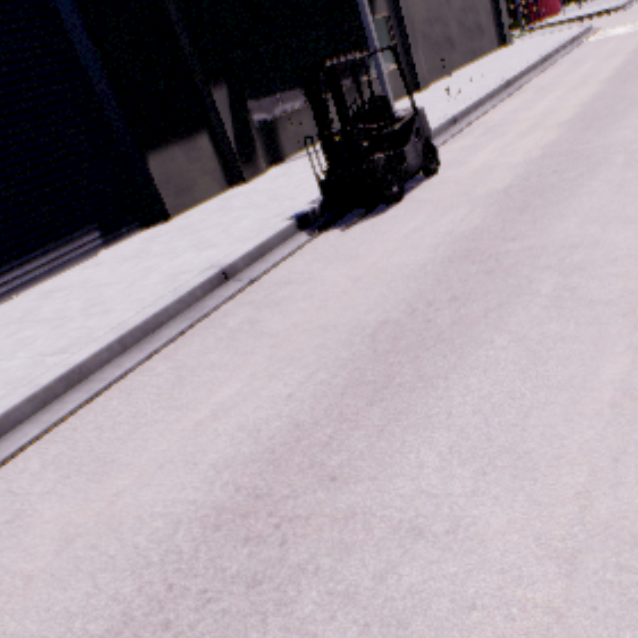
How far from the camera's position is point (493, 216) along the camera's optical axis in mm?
10325

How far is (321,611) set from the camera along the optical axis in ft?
12.8

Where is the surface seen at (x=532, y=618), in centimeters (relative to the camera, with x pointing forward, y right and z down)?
(326, 103, 147)

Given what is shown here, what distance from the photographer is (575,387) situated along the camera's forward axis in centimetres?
523

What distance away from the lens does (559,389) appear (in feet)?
17.3

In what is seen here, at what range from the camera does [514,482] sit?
4.38m

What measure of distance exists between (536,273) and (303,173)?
9861mm

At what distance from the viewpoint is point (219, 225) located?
46.1 feet

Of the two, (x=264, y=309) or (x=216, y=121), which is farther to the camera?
(x=216, y=121)

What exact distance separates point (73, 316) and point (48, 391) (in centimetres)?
262

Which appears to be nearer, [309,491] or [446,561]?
[446,561]

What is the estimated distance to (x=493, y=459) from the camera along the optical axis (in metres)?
4.70

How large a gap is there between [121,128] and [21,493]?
10120 millimetres

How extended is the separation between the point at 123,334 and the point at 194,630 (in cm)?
563

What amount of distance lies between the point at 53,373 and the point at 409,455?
16.1 ft

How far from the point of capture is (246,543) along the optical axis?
4.79m

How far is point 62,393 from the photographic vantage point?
8552 millimetres

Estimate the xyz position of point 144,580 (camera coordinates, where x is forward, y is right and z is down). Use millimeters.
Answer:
(4800, -1109, 1704)

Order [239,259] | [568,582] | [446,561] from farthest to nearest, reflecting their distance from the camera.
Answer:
1. [239,259]
2. [446,561]
3. [568,582]

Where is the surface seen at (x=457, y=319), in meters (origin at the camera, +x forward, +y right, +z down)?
(7.25, 1.39, 0.01)

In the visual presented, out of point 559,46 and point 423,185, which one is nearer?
point 423,185

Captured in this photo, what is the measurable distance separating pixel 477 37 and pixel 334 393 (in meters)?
29.4

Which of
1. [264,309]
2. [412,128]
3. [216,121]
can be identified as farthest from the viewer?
[216,121]
